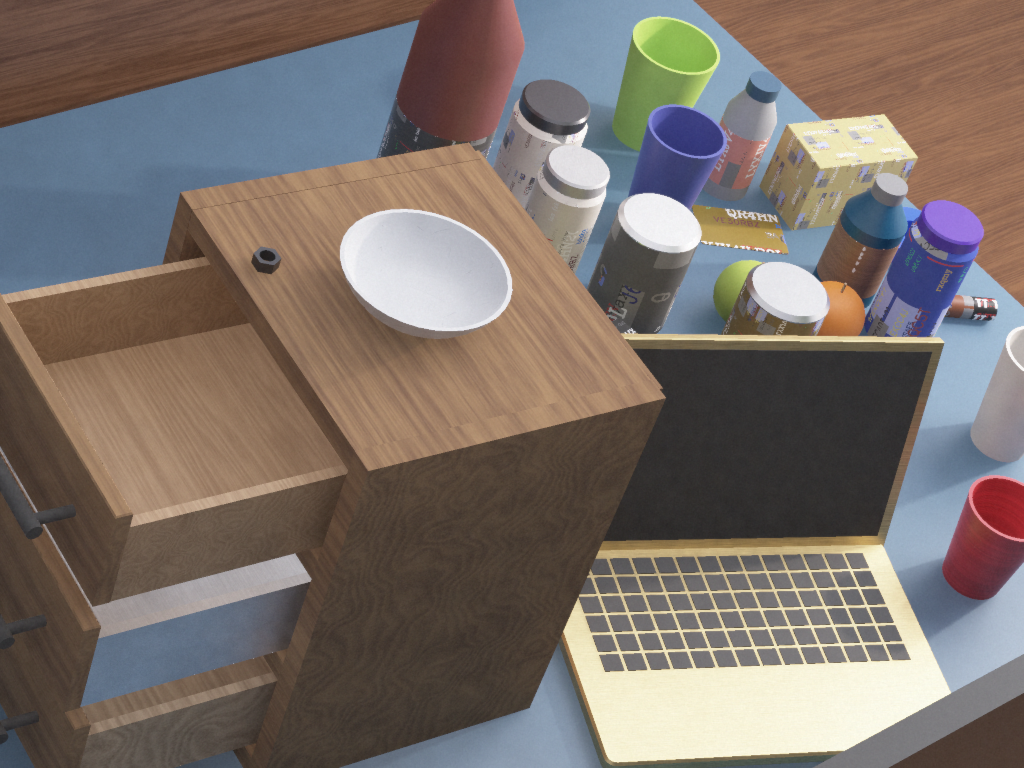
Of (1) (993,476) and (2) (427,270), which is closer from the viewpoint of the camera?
(2) (427,270)

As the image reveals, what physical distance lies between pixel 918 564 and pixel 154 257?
681 millimetres

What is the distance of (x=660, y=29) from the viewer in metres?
2.495

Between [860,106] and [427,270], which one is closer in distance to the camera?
[427,270]

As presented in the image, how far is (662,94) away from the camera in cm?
245.4

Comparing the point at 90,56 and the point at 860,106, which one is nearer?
the point at 90,56

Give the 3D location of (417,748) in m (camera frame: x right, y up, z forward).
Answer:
(-0.068, -0.262, 1.926)

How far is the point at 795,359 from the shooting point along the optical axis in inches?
81.51

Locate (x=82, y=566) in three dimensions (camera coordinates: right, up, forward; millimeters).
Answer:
(-263, -112, 1640)

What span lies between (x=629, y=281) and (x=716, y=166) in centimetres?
25.3

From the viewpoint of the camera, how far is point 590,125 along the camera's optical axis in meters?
2.519

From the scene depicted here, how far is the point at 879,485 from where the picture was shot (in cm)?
216.3

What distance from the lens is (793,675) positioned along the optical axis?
2064 millimetres

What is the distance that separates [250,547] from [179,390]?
0.155 meters

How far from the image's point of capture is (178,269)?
177.8 cm

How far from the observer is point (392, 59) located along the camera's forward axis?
2.508 metres

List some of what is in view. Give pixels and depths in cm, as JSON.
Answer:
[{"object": "can", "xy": [644, 261], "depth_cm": 224.9}, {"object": "bottle", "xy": [866, 238], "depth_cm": 237.0}]

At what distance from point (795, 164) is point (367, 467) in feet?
3.053
